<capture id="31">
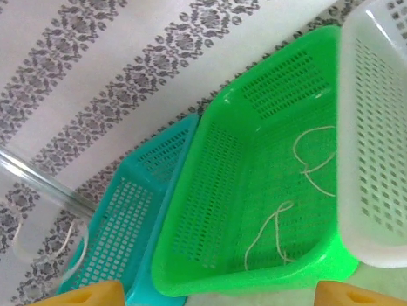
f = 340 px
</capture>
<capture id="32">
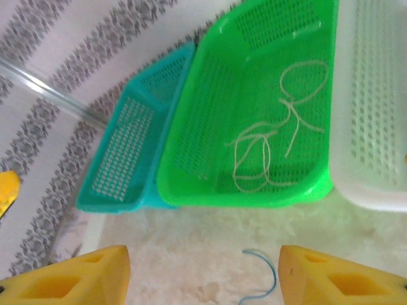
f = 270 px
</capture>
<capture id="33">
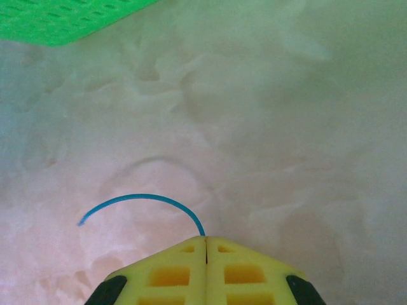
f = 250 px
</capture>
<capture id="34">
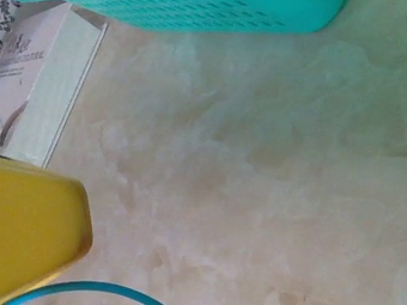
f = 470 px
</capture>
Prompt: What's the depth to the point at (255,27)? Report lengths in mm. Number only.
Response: 271

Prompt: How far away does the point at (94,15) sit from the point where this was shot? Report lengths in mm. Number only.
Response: 463

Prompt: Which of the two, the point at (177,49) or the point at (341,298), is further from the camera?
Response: point at (177,49)

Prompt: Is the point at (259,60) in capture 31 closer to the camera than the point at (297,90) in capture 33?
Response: no

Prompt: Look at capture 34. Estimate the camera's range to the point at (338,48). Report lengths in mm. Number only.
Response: 239

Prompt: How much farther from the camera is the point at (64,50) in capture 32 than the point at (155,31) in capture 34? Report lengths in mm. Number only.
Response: 284

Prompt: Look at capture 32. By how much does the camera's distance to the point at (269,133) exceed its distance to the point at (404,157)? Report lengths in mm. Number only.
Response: 146

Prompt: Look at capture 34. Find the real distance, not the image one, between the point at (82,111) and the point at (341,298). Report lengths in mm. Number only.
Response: 311

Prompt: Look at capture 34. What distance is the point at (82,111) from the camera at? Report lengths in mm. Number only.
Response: 428

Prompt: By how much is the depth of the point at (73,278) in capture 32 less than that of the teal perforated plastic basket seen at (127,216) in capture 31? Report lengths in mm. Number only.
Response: 638

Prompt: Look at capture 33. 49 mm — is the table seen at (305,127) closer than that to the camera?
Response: no

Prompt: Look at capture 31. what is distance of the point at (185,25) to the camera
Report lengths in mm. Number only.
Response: 548

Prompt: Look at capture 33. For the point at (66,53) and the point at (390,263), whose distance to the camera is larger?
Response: point at (66,53)

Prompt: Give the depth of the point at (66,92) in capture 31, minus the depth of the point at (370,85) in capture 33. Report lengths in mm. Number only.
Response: 619

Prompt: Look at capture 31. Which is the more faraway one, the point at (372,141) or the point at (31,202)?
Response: point at (31,202)

